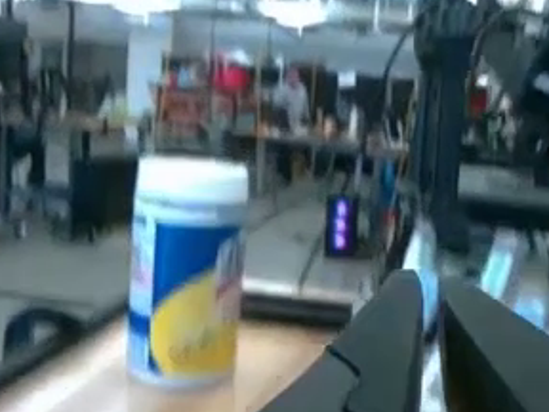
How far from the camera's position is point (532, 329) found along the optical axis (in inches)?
3.01

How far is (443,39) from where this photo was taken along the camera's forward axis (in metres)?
0.684

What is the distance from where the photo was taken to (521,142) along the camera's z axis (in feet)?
1.441

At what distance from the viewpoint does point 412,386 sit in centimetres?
6.9

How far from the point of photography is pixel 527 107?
432 mm

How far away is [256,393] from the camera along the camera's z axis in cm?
66.1

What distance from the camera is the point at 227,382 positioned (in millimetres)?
681

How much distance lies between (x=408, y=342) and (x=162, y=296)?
585 millimetres

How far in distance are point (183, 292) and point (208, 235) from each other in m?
0.064

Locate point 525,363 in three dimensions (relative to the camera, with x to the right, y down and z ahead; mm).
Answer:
(29, 18, 68)

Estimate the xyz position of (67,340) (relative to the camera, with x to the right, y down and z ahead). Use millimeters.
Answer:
(-232, 154, 754)

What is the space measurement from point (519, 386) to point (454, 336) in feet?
0.078

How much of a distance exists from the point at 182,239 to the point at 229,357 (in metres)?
0.149

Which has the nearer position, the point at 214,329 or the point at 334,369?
the point at 334,369

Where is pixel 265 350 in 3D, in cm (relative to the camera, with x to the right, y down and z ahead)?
(-0.7, 17.8, 77.8)

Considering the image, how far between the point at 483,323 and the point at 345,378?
0.025m

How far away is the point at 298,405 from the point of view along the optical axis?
63mm

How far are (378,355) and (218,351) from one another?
615 millimetres

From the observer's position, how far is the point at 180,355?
654mm

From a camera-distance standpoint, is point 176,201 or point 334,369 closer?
point 334,369
